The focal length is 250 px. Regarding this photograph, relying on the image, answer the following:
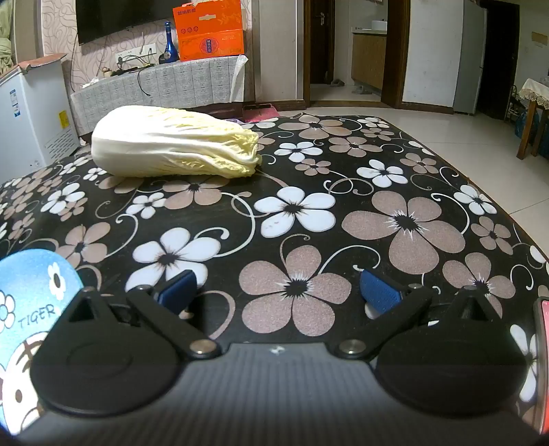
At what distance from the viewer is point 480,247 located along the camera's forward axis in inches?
6.79

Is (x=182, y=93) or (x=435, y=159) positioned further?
(x=182, y=93)

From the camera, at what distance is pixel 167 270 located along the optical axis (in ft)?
0.551

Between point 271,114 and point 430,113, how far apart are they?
1.720m

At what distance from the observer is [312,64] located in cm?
272.1

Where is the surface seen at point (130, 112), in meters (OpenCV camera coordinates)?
(-0.165, -0.110, 0.235)

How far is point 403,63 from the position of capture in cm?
187.5

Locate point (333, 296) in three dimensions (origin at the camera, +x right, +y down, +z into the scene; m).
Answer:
(0.034, 0.053, 0.150)

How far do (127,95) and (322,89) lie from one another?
81.59 inches

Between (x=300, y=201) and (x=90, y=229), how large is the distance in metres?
0.209

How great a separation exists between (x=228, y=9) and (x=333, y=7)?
207.4 cm

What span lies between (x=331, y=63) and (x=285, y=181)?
3212mm

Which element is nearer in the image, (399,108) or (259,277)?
(259,277)

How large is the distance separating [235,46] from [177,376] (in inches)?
63.70

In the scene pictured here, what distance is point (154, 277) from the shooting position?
16.2 centimetres

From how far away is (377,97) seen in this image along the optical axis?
247.2 cm

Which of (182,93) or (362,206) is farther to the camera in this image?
(182,93)

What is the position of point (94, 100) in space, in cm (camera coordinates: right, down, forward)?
(-121.4, -73.1, 123.8)

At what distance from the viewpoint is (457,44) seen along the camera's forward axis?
1.748 meters

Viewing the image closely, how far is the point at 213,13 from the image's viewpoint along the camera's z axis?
1105 mm

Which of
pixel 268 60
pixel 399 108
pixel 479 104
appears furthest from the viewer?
pixel 479 104

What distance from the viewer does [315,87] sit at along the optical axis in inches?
103.88

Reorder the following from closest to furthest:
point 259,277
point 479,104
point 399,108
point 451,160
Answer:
point 259,277
point 451,160
point 399,108
point 479,104
